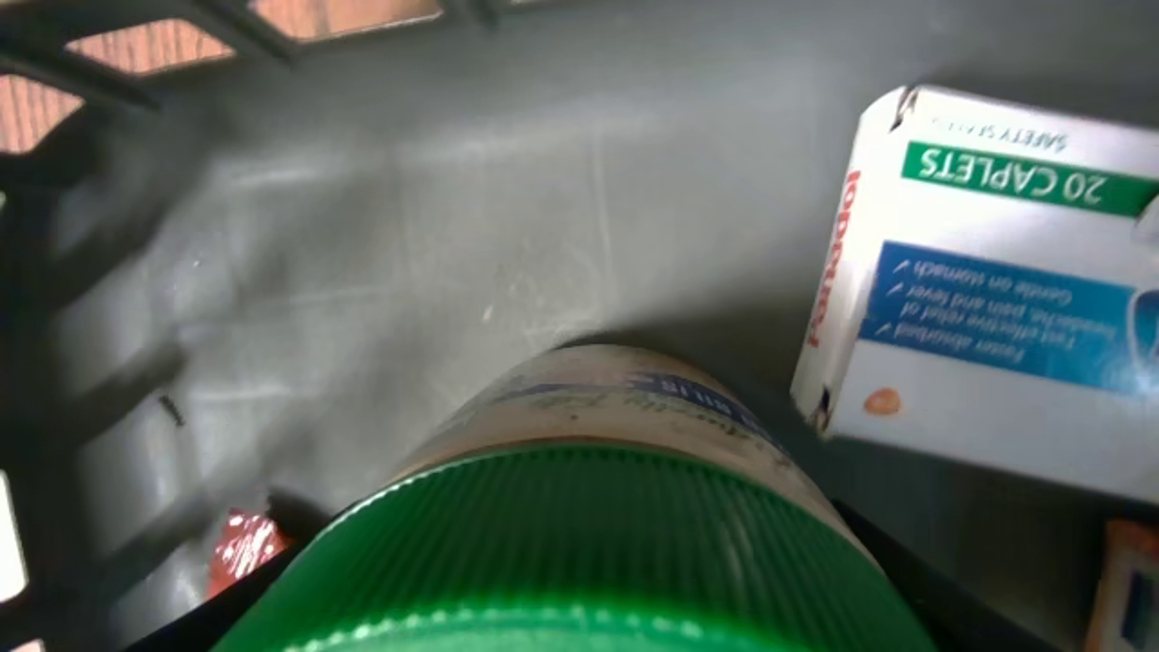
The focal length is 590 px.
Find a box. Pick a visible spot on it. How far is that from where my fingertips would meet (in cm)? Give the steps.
Where the fingertips would meet: pixel (577, 535), depth ≈ 9.5 cm
Box: pixel (980, 355), depth ≈ 8.1 cm
Forward = object depth - fingertip depth = 8.1 - 9.5 = -1.4 cm
Right of the fingertips ≈ 5.6 cm
Down from the fingertips ≈ -3.0 cm
Total distance = √(forward² + right² + down²) = √((-1.4)² + 5.6² + (-3.0)²) = 6.5 cm
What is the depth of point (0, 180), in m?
0.104
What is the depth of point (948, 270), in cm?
8.0
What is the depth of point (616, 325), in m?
0.113
